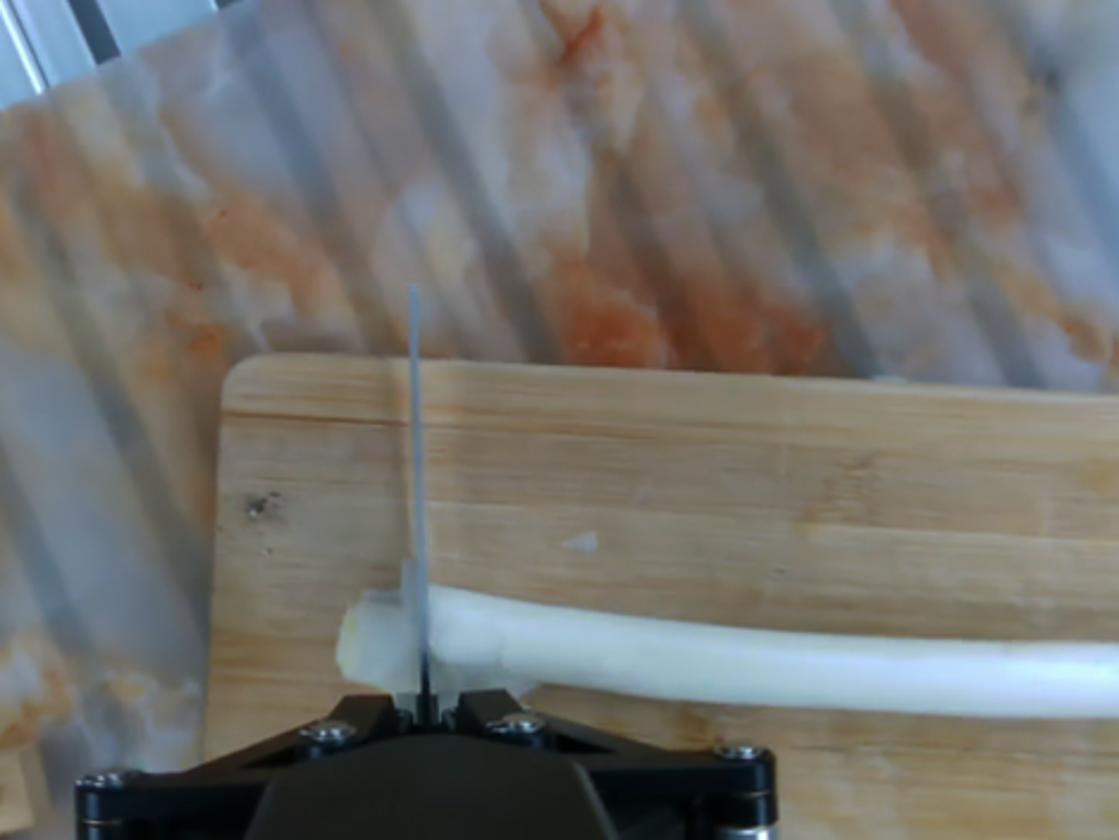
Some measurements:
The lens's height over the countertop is 31.5 cm.
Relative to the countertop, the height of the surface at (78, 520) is 0.0 cm.
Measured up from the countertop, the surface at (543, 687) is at 1.5 cm.
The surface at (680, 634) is 2.4 cm above the countertop.
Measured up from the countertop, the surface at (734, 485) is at 1.8 cm.
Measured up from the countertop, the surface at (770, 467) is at 1.8 cm.
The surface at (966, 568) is 1.8 cm above the countertop.
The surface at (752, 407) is 1.7 cm above the countertop.
